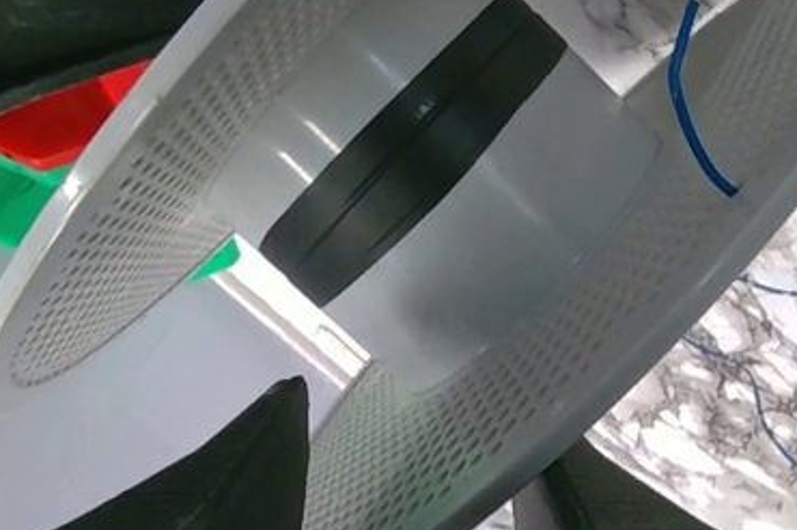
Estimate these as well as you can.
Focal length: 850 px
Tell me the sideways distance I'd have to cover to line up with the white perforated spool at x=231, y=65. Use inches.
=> 0.8 inches left
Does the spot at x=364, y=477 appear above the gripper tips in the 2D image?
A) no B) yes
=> A) no
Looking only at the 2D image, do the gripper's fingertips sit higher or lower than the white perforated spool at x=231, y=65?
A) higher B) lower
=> B) lower
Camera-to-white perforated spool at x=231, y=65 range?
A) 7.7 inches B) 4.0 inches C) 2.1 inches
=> B) 4.0 inches
